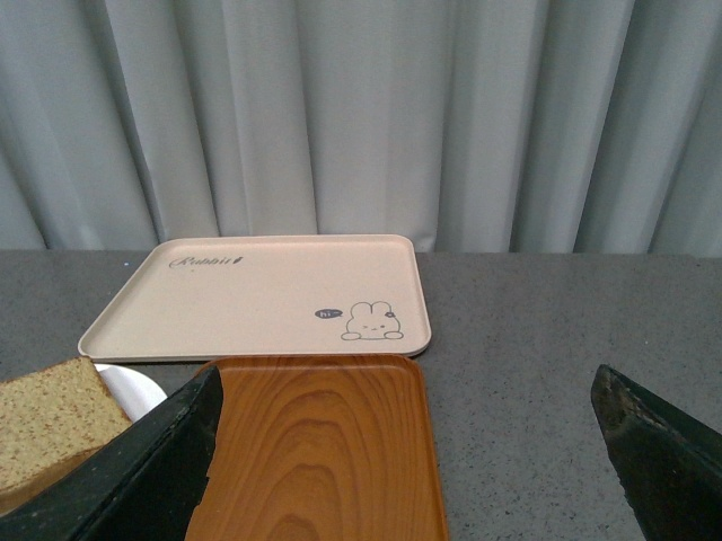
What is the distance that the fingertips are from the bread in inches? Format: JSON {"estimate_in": 13.2}
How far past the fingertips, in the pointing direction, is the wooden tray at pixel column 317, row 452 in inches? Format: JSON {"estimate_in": 6.6}
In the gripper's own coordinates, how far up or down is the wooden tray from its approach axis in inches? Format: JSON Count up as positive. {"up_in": -9.4}
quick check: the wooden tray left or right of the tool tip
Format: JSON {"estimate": "left"}
